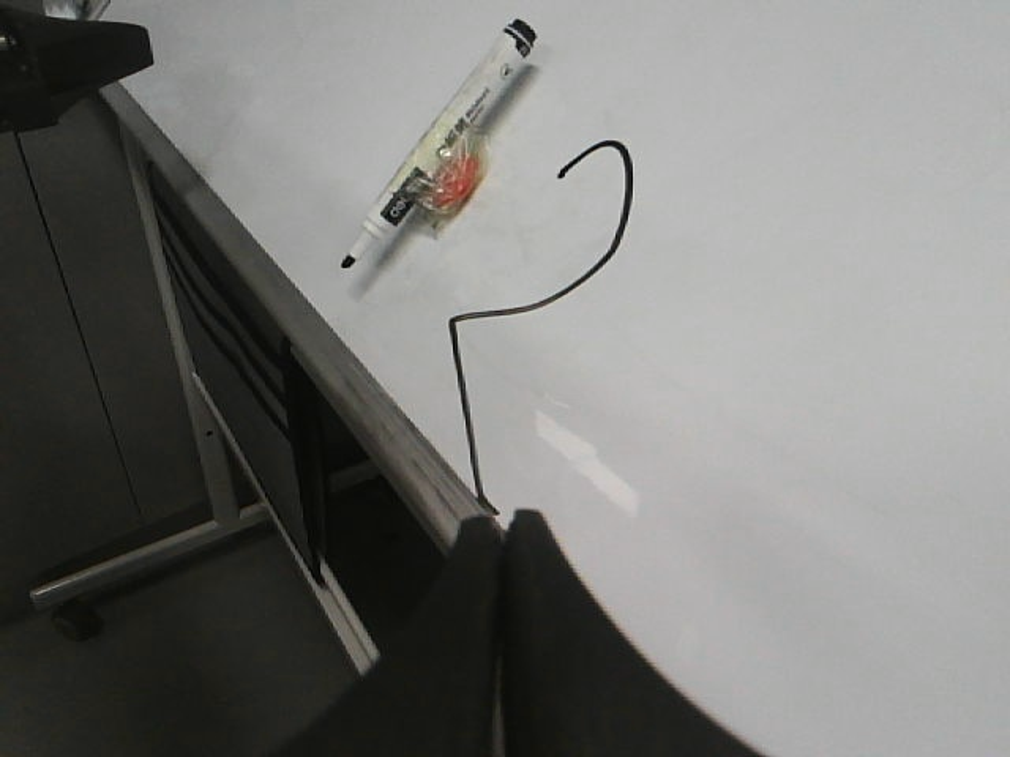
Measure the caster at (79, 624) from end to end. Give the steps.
Actual span ≈ 6.5 cm
Edge pixels: (61, 606), (91, 636)
Apparent span = √((91 - 61)² + (636 - 606)²) = 42 px
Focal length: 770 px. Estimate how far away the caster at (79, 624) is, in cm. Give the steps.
Distance from the camera = focal length × actual span / apparent span = 770 × 6.5 / 42 = 119.2 cm
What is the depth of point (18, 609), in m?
1.195
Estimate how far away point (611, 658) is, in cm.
7.5
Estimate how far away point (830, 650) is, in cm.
21.2
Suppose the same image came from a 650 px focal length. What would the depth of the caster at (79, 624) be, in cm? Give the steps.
Distance from the camera = focal length × actual span / apparent span = 650 × 6.5 / 42 = 100.6 cm
